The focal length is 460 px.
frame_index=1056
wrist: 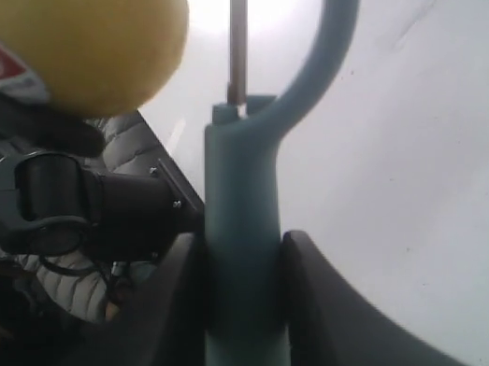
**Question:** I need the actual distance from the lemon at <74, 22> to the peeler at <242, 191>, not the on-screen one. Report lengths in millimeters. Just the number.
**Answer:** 51

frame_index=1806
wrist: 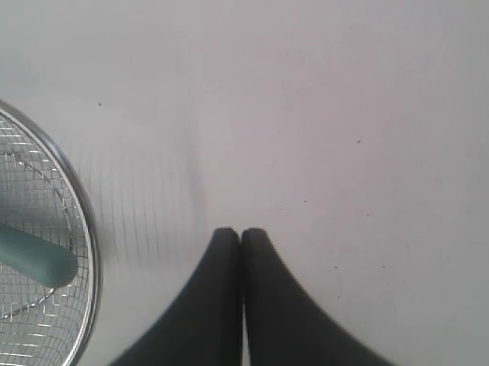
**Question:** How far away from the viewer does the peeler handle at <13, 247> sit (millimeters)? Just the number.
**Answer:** 272

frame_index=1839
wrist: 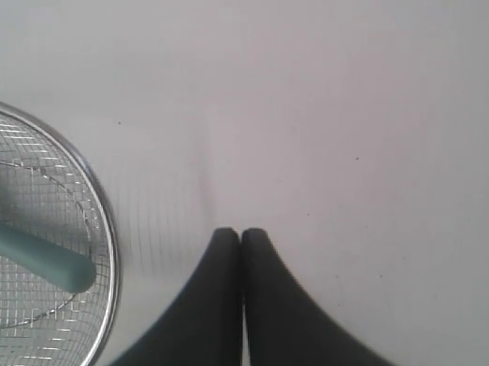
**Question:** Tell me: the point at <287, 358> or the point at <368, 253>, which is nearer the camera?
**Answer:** point at <287, 358>

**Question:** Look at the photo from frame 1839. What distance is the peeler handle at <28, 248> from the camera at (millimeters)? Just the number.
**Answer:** 298

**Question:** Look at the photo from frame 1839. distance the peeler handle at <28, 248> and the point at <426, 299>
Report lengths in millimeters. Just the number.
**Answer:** 251

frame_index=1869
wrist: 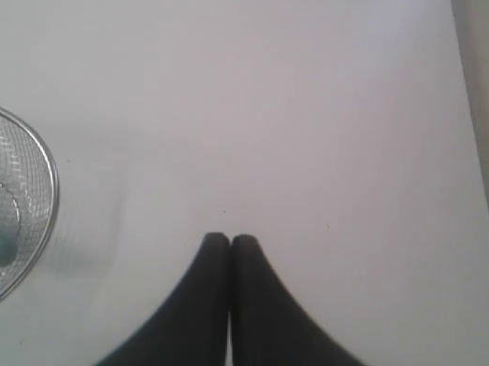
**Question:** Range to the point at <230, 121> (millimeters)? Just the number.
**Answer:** 504

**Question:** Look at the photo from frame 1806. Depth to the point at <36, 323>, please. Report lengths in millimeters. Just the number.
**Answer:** 306

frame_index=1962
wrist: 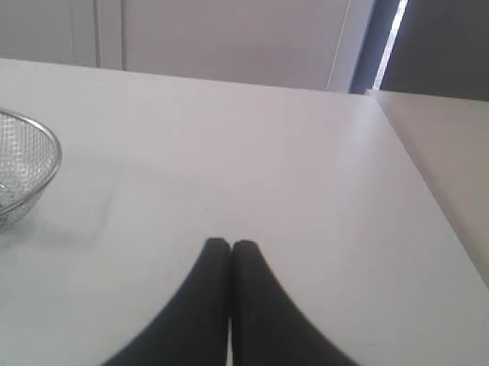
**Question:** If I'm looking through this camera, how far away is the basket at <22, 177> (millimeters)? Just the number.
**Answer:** 482

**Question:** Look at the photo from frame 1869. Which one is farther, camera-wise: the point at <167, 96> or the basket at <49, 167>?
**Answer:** point at <167, 96>

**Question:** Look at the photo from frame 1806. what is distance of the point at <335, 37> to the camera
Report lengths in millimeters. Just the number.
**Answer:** 260

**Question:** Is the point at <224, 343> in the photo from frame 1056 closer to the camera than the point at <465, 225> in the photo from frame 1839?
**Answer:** Yes.

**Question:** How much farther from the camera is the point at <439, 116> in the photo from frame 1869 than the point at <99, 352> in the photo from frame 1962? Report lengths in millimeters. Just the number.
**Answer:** 184

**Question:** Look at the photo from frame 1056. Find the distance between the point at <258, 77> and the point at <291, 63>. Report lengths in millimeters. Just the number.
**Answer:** 42

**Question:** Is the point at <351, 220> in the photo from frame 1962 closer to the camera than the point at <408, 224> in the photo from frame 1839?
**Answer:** No.

